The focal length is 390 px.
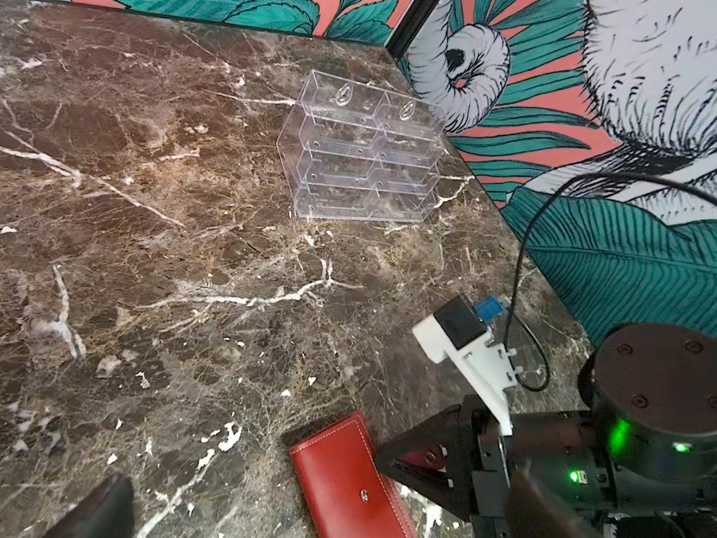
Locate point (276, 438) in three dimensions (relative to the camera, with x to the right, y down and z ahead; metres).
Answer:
(-0.066, 0.125, 0.298)

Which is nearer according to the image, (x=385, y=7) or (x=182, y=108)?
(x=182, y=108)

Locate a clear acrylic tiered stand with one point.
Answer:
[362, 160]

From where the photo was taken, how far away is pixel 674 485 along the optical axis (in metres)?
0.24

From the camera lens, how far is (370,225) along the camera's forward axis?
19.22 inches

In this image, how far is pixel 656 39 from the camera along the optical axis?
0.57 m

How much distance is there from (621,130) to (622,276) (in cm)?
20.7

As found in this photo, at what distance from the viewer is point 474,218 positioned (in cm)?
63.0

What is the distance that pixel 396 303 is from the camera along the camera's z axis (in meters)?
0.45

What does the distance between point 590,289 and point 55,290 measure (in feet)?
2.44

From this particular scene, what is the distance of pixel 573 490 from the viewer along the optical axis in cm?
25.6

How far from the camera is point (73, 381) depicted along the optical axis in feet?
0.79

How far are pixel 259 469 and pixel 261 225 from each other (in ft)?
0.70

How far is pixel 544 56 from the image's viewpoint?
2.170 ft

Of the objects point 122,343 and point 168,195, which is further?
point 168,195

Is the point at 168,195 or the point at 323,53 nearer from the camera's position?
the point at 168,195

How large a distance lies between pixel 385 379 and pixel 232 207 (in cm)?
22.1

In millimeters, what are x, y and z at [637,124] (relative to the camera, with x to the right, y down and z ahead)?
(394, -193, 606)
